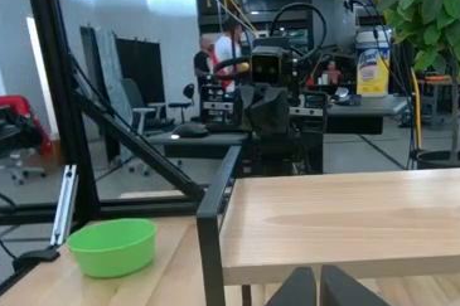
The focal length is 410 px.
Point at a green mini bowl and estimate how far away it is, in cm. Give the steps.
Pixel: (126, 253)
Edges: (75, 255), (154, 242)
Apparent size = √((154 - 75)² + (255 - 242)²) = 80 px
Physical size ≈ 10.0 cm
Depth = focal length · physical size / apparent size = 410 · 10.0 / 80 = 51.2 cm
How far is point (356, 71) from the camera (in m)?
1.426
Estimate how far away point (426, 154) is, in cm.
71.9
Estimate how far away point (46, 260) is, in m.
0.598
